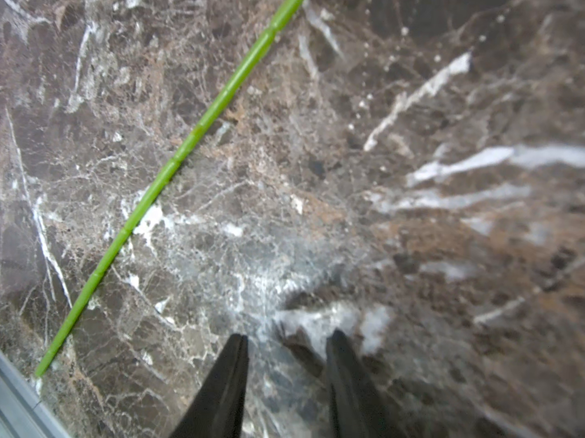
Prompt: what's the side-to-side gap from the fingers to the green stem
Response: left: 9 millimeters

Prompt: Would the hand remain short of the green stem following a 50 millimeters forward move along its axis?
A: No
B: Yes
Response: B

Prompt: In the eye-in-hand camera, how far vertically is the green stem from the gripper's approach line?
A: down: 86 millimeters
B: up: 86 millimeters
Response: B

